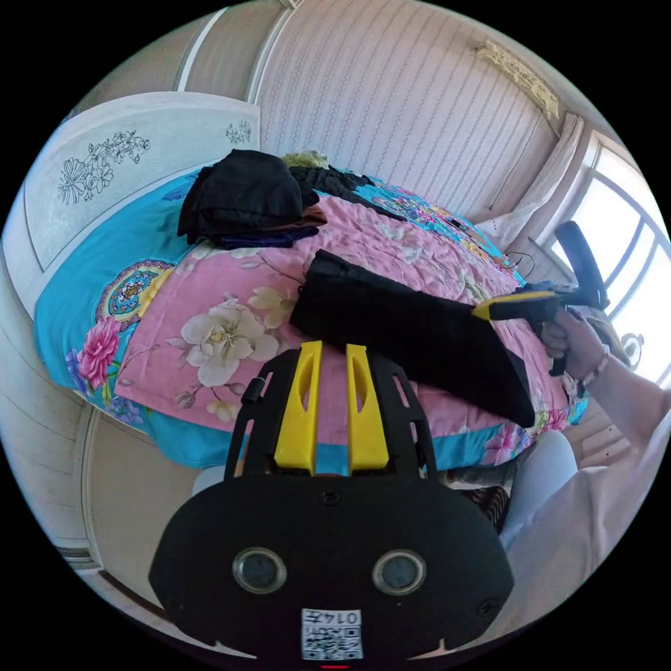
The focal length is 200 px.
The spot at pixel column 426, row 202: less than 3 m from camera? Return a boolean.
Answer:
True
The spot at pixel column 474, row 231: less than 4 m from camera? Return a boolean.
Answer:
True
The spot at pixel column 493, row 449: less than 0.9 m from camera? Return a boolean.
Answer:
True
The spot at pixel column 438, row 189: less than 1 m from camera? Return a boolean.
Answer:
False
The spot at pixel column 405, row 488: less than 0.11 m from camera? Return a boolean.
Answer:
True
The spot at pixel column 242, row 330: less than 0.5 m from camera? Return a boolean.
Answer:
True
